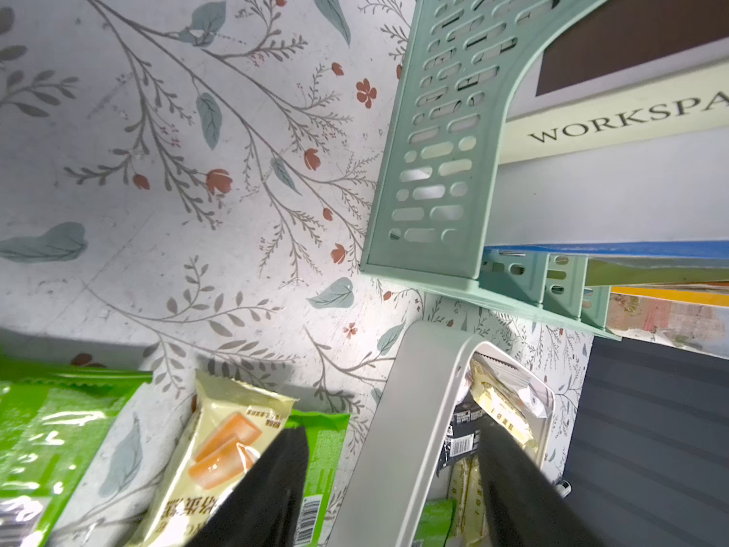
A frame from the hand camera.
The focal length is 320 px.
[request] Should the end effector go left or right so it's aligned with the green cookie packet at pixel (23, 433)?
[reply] left
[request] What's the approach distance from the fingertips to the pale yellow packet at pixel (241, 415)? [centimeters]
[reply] 4 centimeters
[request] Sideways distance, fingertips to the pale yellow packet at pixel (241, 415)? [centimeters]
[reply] left 7 centimeters
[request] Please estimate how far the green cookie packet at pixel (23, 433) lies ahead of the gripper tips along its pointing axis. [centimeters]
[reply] 1 centimeter
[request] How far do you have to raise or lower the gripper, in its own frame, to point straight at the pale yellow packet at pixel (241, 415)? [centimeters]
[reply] down 4 centimeters
